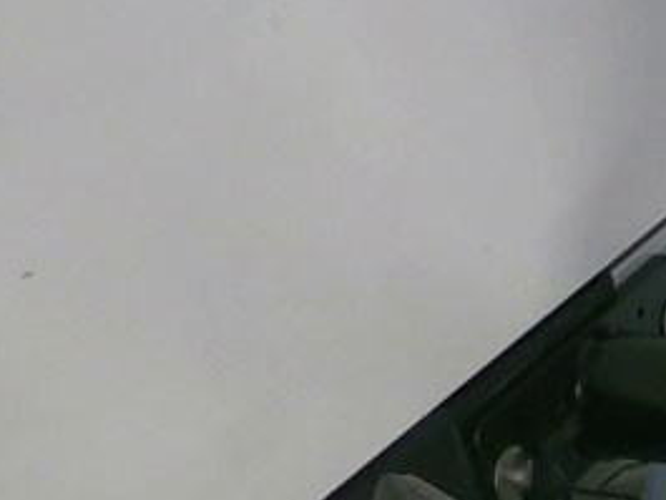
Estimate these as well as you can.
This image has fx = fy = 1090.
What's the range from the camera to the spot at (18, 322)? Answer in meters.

The camera is 0.342 m from the spot at (18, 322).

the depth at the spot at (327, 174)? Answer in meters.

Close to 0.449 m.

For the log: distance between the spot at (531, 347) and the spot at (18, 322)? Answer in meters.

Straight line: 0.291 m.

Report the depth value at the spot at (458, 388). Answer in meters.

0.519 m or so.

